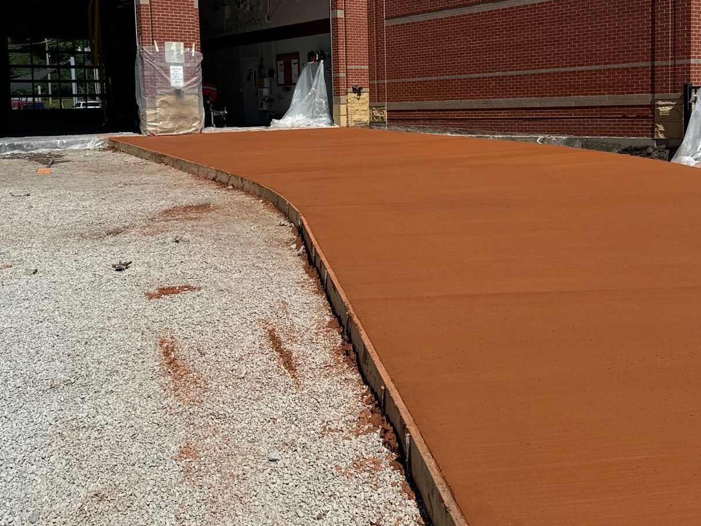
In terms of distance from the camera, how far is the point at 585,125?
1840 cm

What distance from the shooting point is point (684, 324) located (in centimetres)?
558

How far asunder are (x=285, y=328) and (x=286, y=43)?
75.1ft

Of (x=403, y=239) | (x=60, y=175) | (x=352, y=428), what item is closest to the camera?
(x=352, y=428)

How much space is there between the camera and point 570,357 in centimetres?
504

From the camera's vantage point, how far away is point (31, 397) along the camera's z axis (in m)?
5.19

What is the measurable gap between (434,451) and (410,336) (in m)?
1.63

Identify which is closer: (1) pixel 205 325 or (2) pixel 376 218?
(1) pixel 205 325

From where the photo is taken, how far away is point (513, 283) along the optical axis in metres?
6.70

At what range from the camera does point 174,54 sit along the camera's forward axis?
72.4 ft

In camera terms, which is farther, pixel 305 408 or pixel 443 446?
pixel 305 408

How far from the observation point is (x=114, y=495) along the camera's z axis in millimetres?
4060

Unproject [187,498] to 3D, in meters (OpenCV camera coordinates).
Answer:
(-0.74, 1.08, 3.99)

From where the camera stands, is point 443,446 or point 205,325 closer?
point 443,446

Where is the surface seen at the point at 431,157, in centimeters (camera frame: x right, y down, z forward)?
(146, -192, 1579)

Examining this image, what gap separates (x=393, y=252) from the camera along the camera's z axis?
7852 millimetres

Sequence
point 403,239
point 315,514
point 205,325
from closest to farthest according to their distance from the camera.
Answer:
point 315,514
point 205,325
point 403,239

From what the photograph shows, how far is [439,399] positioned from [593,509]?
123 cm

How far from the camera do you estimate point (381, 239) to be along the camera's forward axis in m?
8.45

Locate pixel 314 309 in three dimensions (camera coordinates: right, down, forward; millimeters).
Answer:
(-279, 363, 6810)

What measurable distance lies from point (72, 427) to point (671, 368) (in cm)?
332

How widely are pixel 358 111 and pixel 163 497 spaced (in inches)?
850

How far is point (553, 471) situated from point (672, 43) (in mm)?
14559
